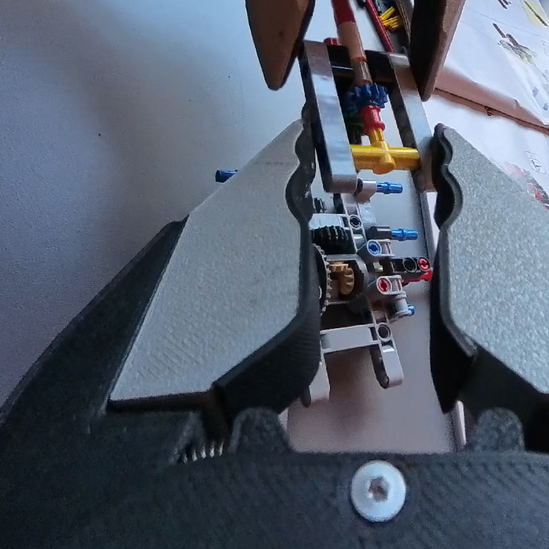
(1) What's the distance to the surface at (472, 279) from the camera position?
Solution: 7.7 cm
(2) What's the distance to the surface at (448, 81) from the camera position?
Solution: 26.8 cm
(3) What's the distance to the surface at (227, 154) from the camera position?
Solution: 21.2 cm
(4) What's the distance to the surface at (355, 48) from the camera position?
Solution: 14.3 cm
(5) What's the distance to the surface at (151, 382) from the camera position?
Solution: 7.4 cm
(6) What's the distance to the surface at (376, 23) from the camera position?
Solution: 28.0 cm
(7) Give me the range from the camera to the surface at (46, 211).
Solution: 18.1 cm
(8) What's the as-the-crow-flies distance from the surface at (227, 154) to the surface at (355, 48)?
Solution: 8.6 cm
